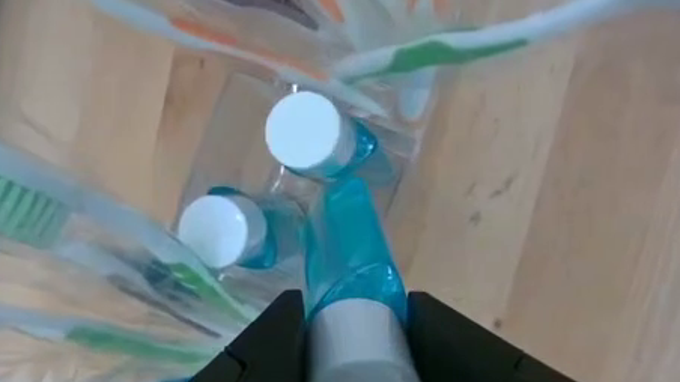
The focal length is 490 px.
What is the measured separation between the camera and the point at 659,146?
0.215 metres

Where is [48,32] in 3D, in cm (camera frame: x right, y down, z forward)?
(-15.7, -8.6, 25.9)

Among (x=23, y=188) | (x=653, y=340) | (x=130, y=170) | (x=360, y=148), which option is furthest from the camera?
(x=130, y=170)

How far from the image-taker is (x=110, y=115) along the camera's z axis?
253 millimetres

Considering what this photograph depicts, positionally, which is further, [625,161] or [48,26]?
[48,26]

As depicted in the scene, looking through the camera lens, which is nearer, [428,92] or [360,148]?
[360,148]

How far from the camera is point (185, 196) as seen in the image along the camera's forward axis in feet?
0.811

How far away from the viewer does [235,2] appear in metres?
0.135

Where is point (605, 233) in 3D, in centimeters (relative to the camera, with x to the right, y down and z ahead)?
(11.6, 1.9, 21.8)

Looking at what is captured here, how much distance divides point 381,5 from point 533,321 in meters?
0.151

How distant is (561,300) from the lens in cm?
22.0

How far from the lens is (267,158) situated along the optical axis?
241 millimetres

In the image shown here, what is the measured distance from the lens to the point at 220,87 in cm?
24.4

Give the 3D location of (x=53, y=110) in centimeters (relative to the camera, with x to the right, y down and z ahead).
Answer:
(-15.6, -4.4, 25.9)

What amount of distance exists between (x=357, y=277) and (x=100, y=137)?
207mm

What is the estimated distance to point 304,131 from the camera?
0.423 feet

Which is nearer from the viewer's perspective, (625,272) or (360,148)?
(360,148)

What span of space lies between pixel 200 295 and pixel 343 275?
0.067 metres

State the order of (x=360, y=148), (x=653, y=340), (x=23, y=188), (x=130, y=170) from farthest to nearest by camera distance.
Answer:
1. (x=130, y=170)
2. (x=653, y=340)
3. (x=360, y=148)
4. (x=23, y=188)

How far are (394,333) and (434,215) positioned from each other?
0.145 metres

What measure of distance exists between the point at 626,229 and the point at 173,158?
215 mm

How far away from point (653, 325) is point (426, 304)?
170 mm

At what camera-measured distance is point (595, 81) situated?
0.219 m
